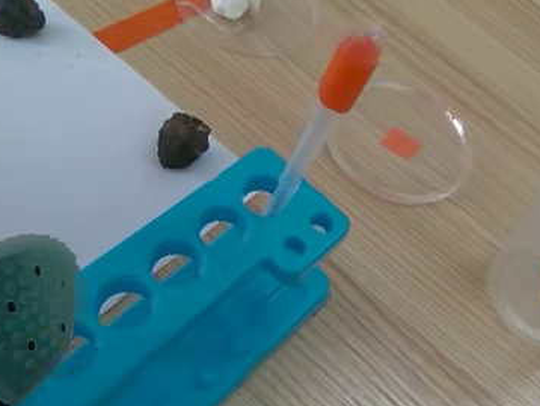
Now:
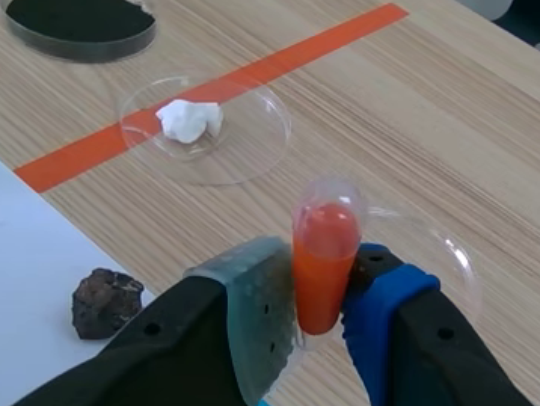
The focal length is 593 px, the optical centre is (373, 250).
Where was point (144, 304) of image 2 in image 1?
[210, 144]
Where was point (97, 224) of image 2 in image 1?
[165, 81]
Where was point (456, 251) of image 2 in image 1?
[453, 120]
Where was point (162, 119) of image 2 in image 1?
out of view
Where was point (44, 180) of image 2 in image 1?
[118, 43]
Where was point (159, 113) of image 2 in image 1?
out of view
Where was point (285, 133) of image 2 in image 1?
[313, 15]
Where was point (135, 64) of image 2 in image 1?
out of view
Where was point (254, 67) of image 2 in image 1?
out of view
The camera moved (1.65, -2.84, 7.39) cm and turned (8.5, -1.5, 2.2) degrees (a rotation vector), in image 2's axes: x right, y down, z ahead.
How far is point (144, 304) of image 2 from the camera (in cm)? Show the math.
Same point in image 1: (210, 144)
Lens distortion: small
With the camera's turn undone = (210, 144) rotated by (-8.5, 1.5, -2.2) degrees = (227, 239)
Parallax in x = 227 − 144 = 83 px
Pixels from centre = 227 − 373 = -146 px
Depth = (focal length × move right − pixels from centre × move ahead) ÷ parallax = (593 × 1.65 − (-146) × 7.39) ÷ 83 = (978.45 − (-1078.94)) ÷ 83 = 2057.39 ÷ 83 = 24.8 cm
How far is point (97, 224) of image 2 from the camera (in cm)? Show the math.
Same point in image 1: (165, 81)
Lens distortion: small
With the camera's turn undone = (165, 81) rotated by (-8.5, 1.5, -2.2) degrees = (184, 181)
Parallax in x = 184 − 97 = 87 px
Pixels from centre = 184 − 373 = -189 px
Depth = (focal length × move right − pixels from centre × move ahead) ÷ parallax = (593 × 1.65 − (-189) × 7.39) ÷ 87 = (978.45 − (-1396.71)) ÷ 87 = 2375.16 ÷ 87 = 27.3 cm
